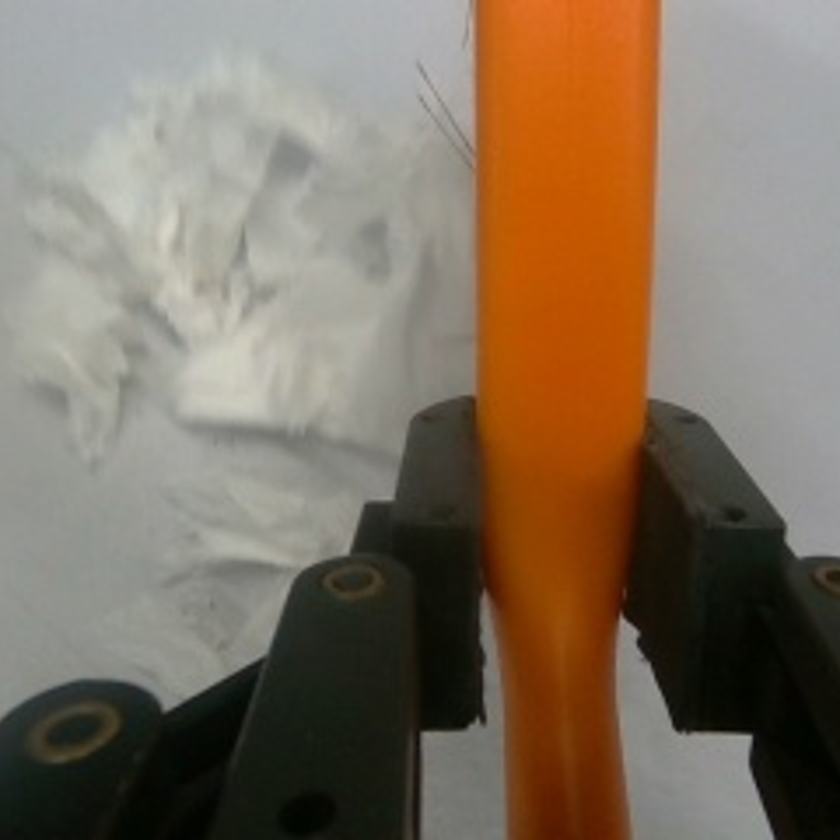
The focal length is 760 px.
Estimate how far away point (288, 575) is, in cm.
18.2
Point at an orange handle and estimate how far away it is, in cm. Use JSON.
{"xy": [565, 50], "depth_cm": 8.4}
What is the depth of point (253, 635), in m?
0.180
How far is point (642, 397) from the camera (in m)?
0.094
